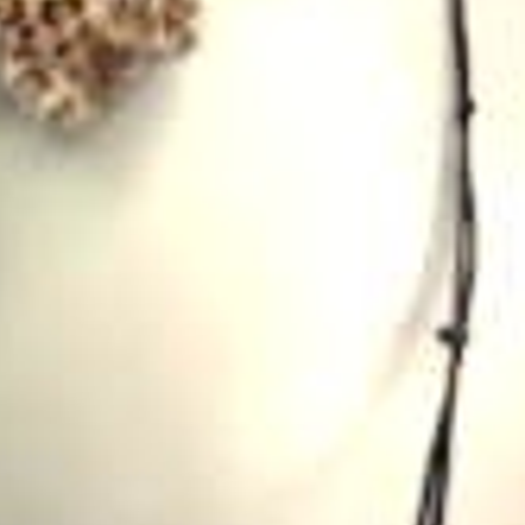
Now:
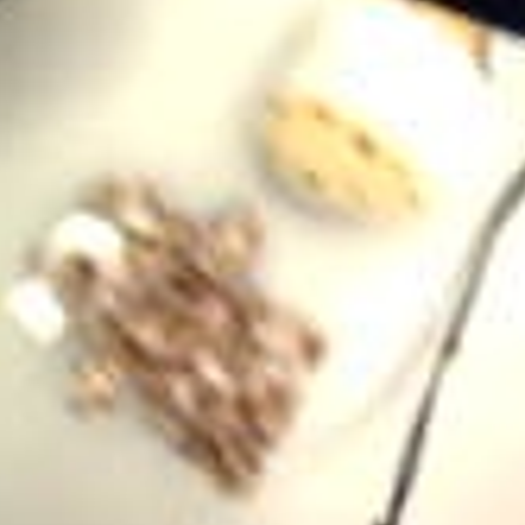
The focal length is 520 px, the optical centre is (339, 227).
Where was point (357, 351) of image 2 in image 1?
[267, 43]
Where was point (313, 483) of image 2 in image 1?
[218, 201]
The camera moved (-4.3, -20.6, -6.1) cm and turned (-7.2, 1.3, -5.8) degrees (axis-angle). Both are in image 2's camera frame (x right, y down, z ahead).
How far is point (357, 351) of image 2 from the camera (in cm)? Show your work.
Same point in image 1: (267, 43)
Lens distortion: too large to triangulate
Depth by eye: about 30.6 cm
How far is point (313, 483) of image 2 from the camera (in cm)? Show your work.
Same point in image 1: (218, 201)
Lens distortion: too large to triangulate
Depth by eye: about 29.5 cm
